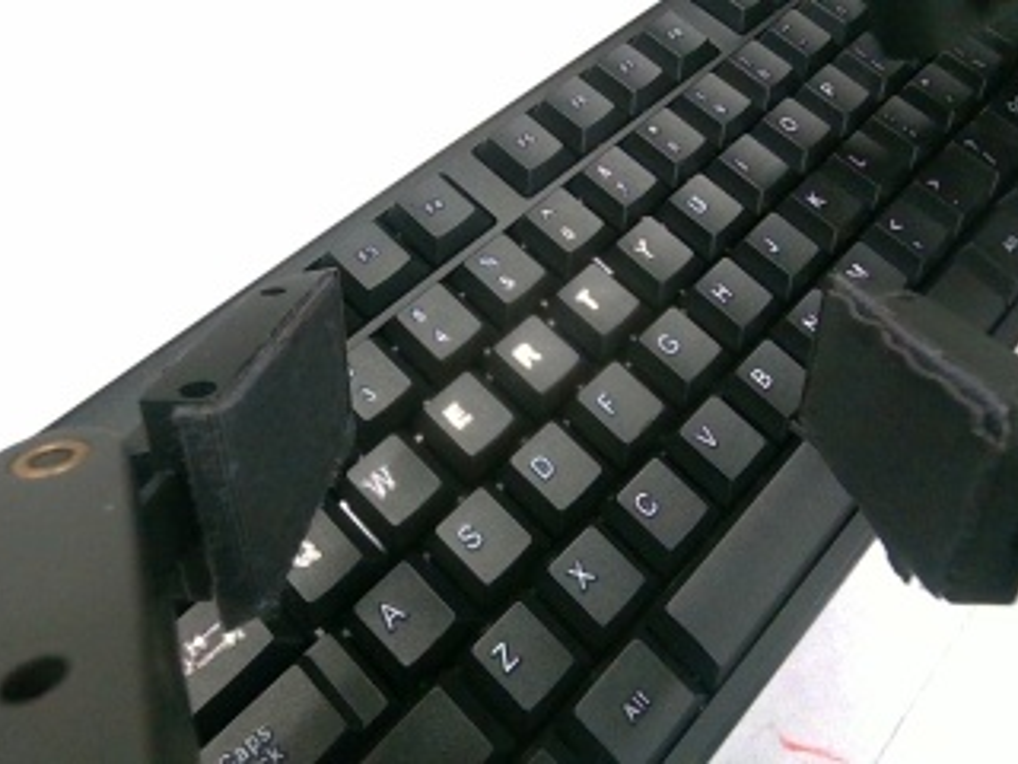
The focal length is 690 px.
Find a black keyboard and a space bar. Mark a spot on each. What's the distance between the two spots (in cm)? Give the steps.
Black keyboard: at (583, 542), depth ≈ 12.6 cm
Space bar: at (720, 609), depth ≈ 12.4 cm
Offset in the image plane ≈ 2.7 cm
Depth offset = 12.6 − 12.4 = 0.2 cm
Distance = √(offset in the image plane² + depth offset²) = √(2.7² + 0.2²) = 2.7 cm
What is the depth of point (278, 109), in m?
0.190
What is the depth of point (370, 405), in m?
0.133
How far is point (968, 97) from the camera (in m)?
0.183
